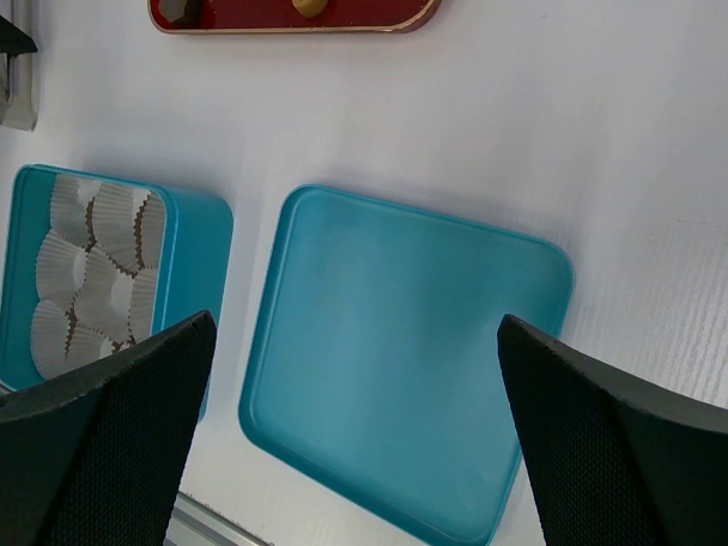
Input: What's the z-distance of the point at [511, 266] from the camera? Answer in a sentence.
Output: The range from the camera to the point at [511, 266] is 25.7 centimeters.
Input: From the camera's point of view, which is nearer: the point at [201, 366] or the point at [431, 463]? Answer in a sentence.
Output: Of the point at [201, 366] and the point at [431, 463], the lower depth value goes to the point at [201, 366].
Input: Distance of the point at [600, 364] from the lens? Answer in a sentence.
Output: From the viewpoint of this photo, the point at [600, 364] is 10.2 centimeters away.
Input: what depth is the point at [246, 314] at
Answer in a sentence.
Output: The range from the camera to the point at [246, 314] is 34.1 centimeters.
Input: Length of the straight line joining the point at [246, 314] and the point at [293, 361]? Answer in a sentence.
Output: The vector from the point at [246, 314] to the point at [293, 361] has a length of 5.2 centimeters.
